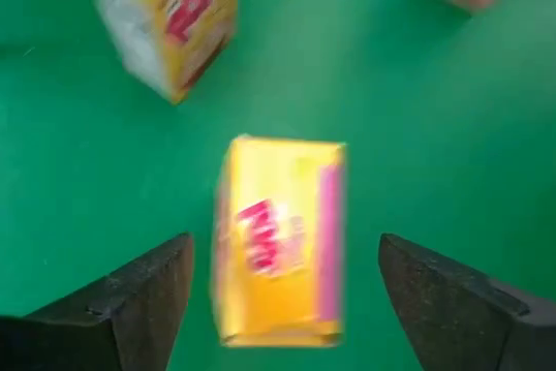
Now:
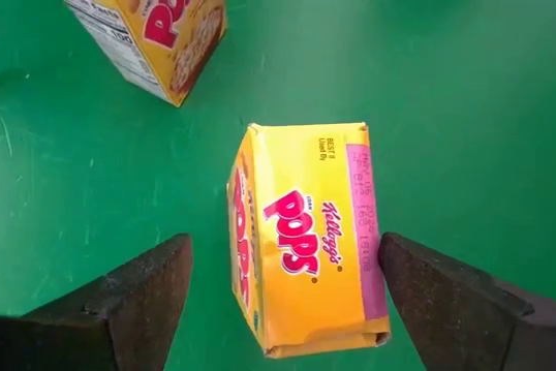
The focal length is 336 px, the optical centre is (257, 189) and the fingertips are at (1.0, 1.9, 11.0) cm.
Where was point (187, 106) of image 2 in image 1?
[185, 104]
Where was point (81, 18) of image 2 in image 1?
[105, 8]
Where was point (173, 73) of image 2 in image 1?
[179, 72]
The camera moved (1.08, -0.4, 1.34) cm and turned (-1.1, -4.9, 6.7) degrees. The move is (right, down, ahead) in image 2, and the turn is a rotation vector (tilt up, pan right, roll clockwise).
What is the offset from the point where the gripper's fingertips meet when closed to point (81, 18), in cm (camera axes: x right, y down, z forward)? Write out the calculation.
Match in image 1: (105, 8)
Lens distortion: small
Without the rotation = (105, 8) rotated by (1.1, 4.9, -6.7) degrees = (117, 23)
Parallax in x = 117 - 81 = 36 px
Pixels from centre = 117 - 257 = -140 px
Depth = (focal length × move right - pixels from centre × move ahead) / parallax = (336 × 1.08 - (-140) × 1.34) / 36 = (362.88 - (-187.6)) / 36 = 550.48 / 36 = 15.3 cm
Right of the camera = (x - centre x) × depth / focal length = (81 - 257) × 15.3 / 336 = -8.0 cm
Down from the camera = (y - centre y) × depth / focal length = (18 - 189) × 15.3 / 336 = -7.8 cm
Offset = (right, down, depth) - fingertips = (-8.0, -7.8, 15.3) - (1.0, 1.9, 11.0) = (-9.0, -9.7, 4.3) cm
Between the fingers? no
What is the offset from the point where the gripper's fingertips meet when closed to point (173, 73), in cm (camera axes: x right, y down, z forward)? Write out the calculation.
Match in image 1: (179, 72)
Lens distortion: small
Without the rotation = (179, 72) rotated by (1.1, 4.9, -6.7) degrees = (195, 75)
Parallax in x = 195 - 173 = 22 px
Pixels from centre = 195 - 257 = -62 px
Depth = (focal length × move right - pixels from centre × move ahead) / parallax = (336 × 1.08 - (-62) × 1.34) / 22 = (362.88 - (-83.08)) / 22 = 445.96 / 22 = 20.3 cm
Right of the camera = (x - centre x) × depth / focal length = (173 - 257) × 20.3 / 336 = -5.1 cm
Down from the camera = (y - centre y) × depth / focal length = (73 - 189) × 20.3 / 336 = -7.0 cm
Offset = (right, down, depth) - fingertips = (-5.1, -7.0, 20.3) - (1.0, 1.9, 11.0) = (-6.1, -8.9, 9.3) cm
Between the fingers? no
